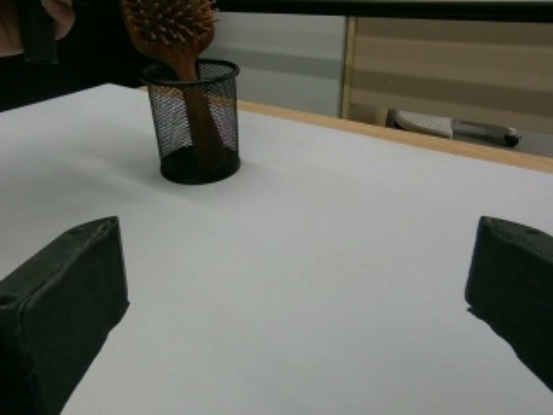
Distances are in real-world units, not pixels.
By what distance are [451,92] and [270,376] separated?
1401 millimetres

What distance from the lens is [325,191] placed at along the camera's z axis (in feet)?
1.128

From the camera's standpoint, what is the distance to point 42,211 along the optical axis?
0.318 m

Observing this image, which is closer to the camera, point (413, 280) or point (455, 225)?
point (413, 280)

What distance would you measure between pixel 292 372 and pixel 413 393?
5.8 cm

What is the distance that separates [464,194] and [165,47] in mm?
295

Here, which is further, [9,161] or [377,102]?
[377,102]

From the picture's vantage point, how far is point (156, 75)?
0.349 meters

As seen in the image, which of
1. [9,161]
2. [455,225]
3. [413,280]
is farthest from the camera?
[9,161]

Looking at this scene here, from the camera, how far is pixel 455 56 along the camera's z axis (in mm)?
1280

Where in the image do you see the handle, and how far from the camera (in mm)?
[199,121], 328 mm

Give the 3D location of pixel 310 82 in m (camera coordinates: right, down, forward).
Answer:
(0.140, -0.526, 1.582)

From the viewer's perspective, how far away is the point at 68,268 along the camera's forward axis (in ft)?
0.213

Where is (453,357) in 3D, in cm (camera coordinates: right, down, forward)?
(9.1, 7.7, 19.7)

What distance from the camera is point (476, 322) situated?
0.216 meters

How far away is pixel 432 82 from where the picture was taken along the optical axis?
4.466 feet

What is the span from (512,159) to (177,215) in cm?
36.7

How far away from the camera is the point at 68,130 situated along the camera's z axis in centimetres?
48.6
